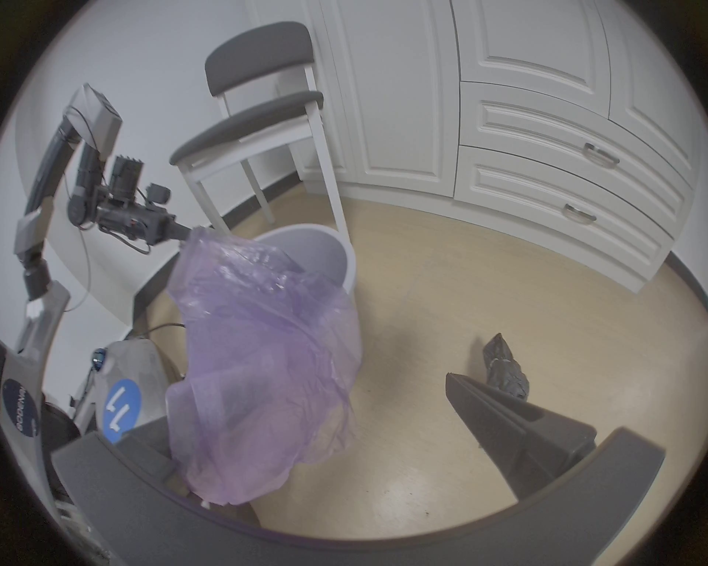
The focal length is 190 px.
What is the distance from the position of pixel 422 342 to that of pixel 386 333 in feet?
0.26

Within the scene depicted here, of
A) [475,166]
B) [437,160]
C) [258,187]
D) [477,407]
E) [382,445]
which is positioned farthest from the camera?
[258,187]

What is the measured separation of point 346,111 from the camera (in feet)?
1.77

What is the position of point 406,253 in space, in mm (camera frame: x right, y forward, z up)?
(163, 558, 93)

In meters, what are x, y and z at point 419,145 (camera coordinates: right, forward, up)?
(0.213, 0.506, 0.441)

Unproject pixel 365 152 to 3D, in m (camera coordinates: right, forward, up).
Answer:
(0.047, 0.634, 0.502)

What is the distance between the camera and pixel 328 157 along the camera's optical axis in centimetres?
37.8

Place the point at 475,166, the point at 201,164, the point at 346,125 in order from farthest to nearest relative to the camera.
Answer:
the point at 346,125
the point at 475,166
the point at 201,164

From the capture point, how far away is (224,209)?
0.87 meters

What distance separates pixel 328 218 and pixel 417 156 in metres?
0.42

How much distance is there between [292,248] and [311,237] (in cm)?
4.4

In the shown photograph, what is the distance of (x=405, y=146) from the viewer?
0.54 m

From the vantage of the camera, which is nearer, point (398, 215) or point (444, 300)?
point (444, 300)

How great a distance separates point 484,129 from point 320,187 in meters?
0.79

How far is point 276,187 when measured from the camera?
106.2 cm

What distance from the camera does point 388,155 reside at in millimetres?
595

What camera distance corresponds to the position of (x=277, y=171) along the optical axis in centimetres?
101.6

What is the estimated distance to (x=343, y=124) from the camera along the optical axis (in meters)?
0.59

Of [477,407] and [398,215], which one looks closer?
[477,407]

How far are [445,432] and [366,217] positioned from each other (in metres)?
0.71

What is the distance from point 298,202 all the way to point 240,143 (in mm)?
661

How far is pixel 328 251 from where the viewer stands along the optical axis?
0.28 metres
